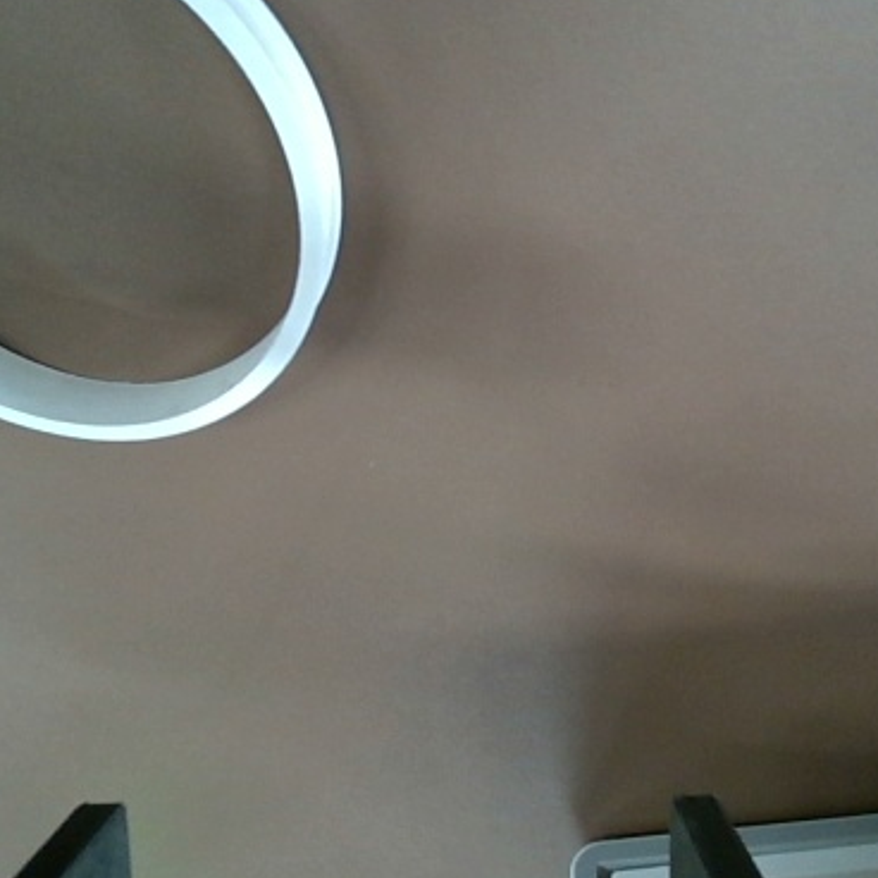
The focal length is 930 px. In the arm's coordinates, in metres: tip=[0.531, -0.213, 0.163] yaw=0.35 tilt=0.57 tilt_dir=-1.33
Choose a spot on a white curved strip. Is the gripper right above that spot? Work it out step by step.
White curved strip: at (318, 199)
Where the gripper would land: (462, 346)
Error right in the image ≈ -0.038 m
Error up in the image ≈ 0.052 m
Image right, in the arm's axes = (cos(yaw), sin(yaw)) = (cos(0.35), sin(0.35)) = (0.939, 0.343)
Image up, in the arm's axes = (-sin(yaw), cos(yaw)) = (-0.343, 0.939)
Move = error right · image right + error up · image up = -0.038 · (0.939, 0.343) + 0.052 · (-0.343, 0.939) = (-0.054, 0.036) m
Target = tip + move = (0.531, -0.213) + (-0.054, 0.036) = (0.477, -0.177) m
Length of the move = √((-0.054)² + 0.036²) = 0.065 m
Lined up (within 0.02 m)? 0.065 ≥ 0.02, so no
